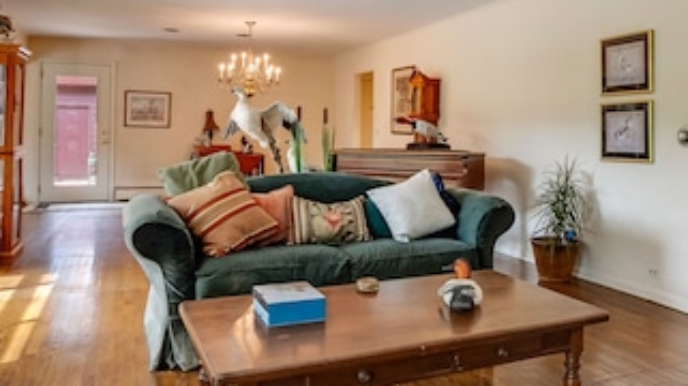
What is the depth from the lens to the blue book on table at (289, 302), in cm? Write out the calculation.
Edge pixels: (252, 307), (326, 301)
True span across the line of sight ≈ 25.5 cm
Span in the image = √((326 - 252)² + (307 - 301)²) = 74 px
Focal length ≈ 630 px
Depth = focal length × true span / span in the image = 630 × 25.5 / 74 = 217.1 cm
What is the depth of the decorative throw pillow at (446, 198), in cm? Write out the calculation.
Edge pixels: (432, 173), (459, 214)
True span across the line of sight ≈ 29.3 cm
Span in the image = √((459 - 432)² + (214 - 173)²) = 49 px
Depth = focal length × true span / span in the image = 630 × 29.3 / 49 = 376.7 cm
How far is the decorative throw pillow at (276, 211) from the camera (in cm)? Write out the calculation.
Edge pixels: (285, 185), (285, 242)
True span across the line of sight ≈ 30.6 cm
Span in the image = 242 - 185 = 57 px
Depth = focal length × true span / span in the image = 630 × 30.6 / 57 = 338.2 cm
